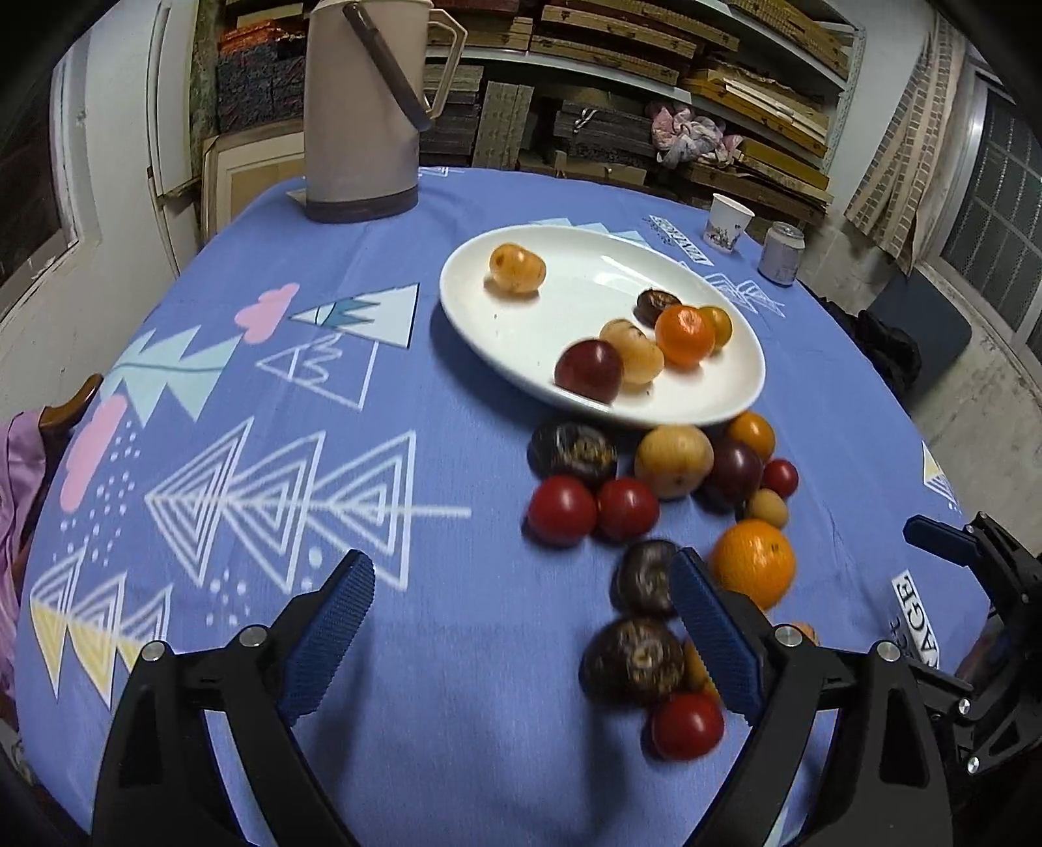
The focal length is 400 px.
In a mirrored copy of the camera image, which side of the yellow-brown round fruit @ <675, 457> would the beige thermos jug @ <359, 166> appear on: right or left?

Right

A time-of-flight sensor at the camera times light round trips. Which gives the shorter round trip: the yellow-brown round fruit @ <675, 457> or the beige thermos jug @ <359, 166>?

The yellow-brown round fruit

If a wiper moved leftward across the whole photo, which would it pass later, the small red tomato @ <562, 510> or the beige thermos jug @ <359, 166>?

The beige thermos jug

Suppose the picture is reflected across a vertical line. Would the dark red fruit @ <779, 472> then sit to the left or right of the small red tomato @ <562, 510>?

Left

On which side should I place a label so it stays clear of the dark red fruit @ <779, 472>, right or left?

Left

